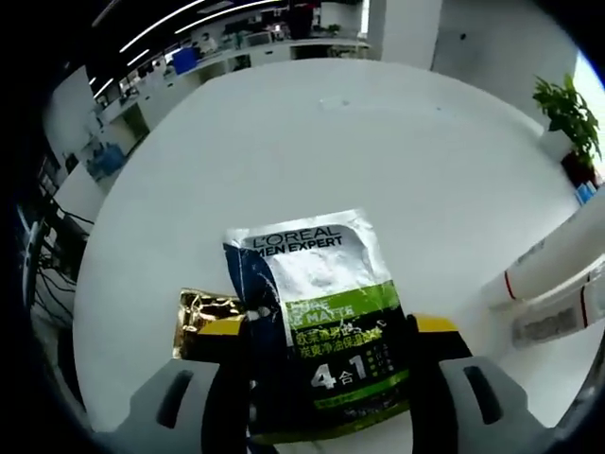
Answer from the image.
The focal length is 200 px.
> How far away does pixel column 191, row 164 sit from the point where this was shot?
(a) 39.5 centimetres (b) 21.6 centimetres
b
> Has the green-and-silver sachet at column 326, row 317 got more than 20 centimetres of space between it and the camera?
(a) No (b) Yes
a
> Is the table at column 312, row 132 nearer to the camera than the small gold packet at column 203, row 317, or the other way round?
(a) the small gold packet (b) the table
a
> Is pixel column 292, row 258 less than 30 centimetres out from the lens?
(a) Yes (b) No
a
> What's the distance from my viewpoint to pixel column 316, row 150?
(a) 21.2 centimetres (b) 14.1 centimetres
a
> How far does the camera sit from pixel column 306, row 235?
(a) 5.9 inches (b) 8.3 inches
a
